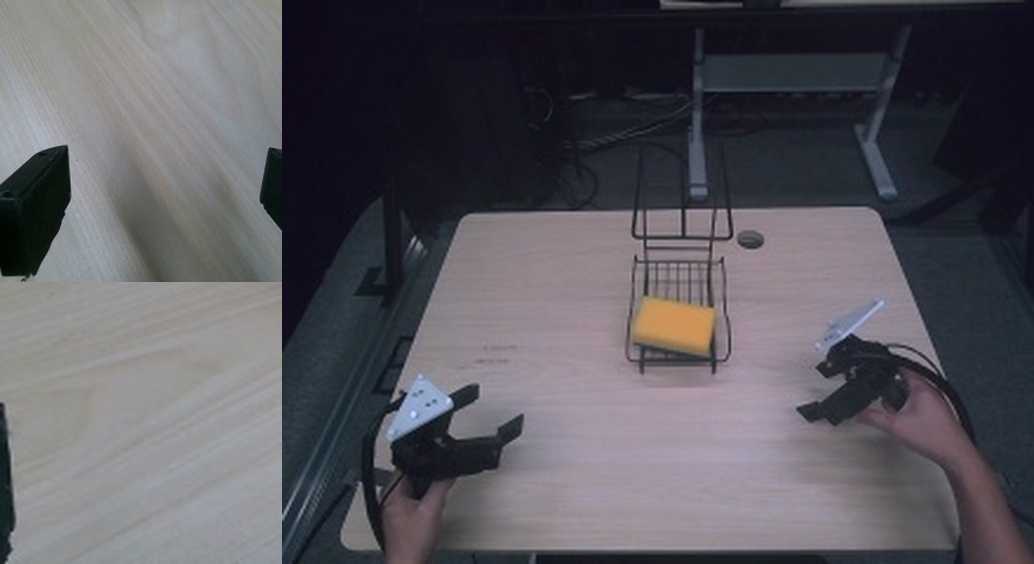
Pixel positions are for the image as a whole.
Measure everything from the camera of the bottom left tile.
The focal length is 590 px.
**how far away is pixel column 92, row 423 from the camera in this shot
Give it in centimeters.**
approximately 22.8 centimeters

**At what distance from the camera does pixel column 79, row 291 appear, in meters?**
approximately 0.282 meters

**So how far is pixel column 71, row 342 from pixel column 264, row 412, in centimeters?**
approximately 9.0 centimeters

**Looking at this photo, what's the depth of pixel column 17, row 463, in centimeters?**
approximately 21.6 centimeters

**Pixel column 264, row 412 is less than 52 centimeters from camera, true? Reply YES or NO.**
YES

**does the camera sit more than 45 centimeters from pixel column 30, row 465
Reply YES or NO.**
NO

